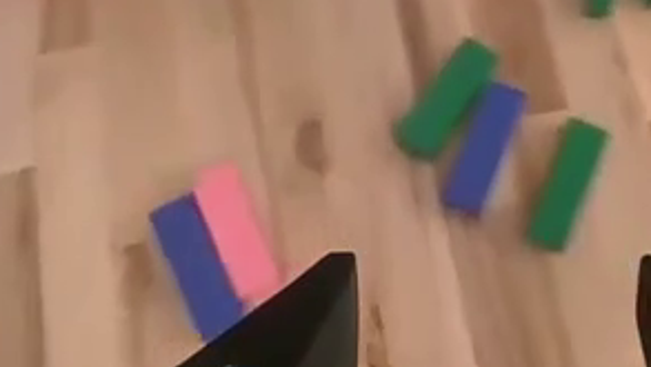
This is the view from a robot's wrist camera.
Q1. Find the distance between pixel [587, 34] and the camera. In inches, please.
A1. Roughly 16.6 in

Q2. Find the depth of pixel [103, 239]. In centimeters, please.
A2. Roughly 42.4 cm

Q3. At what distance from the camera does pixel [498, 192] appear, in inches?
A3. Roughly 15.8 in

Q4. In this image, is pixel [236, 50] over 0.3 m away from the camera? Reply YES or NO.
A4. YES

